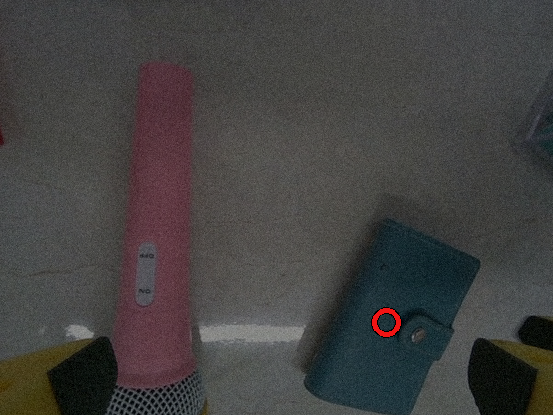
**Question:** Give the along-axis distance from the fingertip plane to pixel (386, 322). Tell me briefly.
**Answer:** Pixel (386, 322): 8.4 centimetres.

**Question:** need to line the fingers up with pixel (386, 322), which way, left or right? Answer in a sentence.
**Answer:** Pretty sure it's right.

